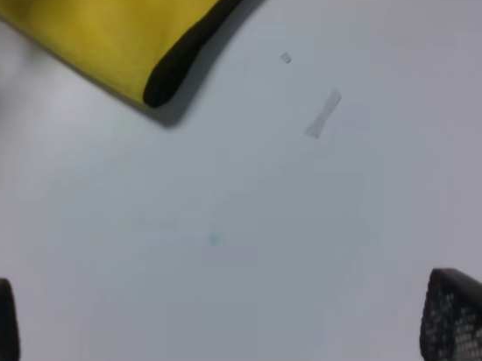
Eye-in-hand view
Need to align with the towel @ (x=96, y=17): what's my horizontal and vertical correction?
A. left: 3 inches and up: 1 inch B. left: 3 inches and down: 1 inch C. right: 3 inches and up: 1 inch D. right: 3 inches and down: 1 inch
A
How far off is the towel @ (x=96, y=17) from whoever took this picture?
A. 66 inches B. 15 inches C. 32 inches
B
